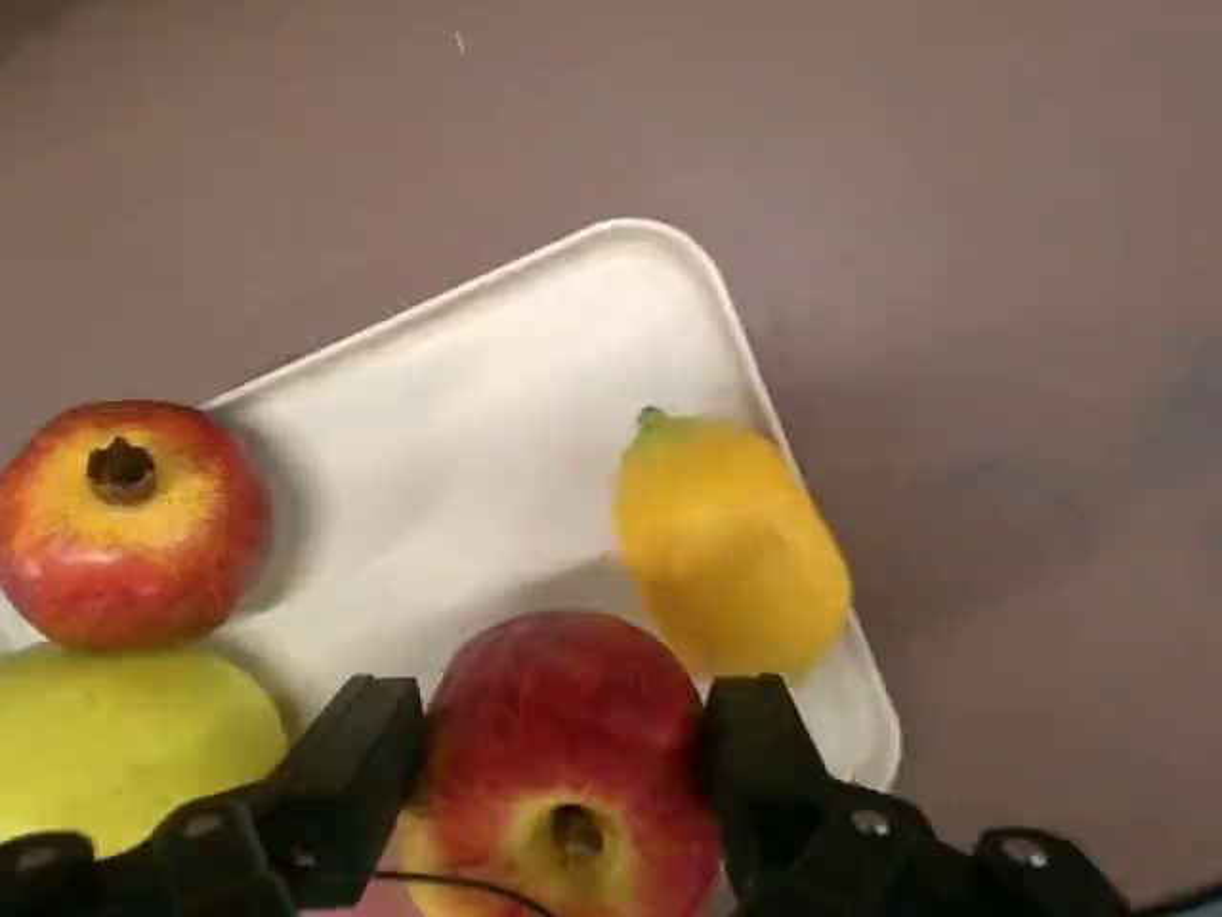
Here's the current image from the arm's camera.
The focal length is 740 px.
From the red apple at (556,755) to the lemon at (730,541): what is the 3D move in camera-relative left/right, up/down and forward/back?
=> 4.0cm right, 2.8cm up, 7.3cm forward
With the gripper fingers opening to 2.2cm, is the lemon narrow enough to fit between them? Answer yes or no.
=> No
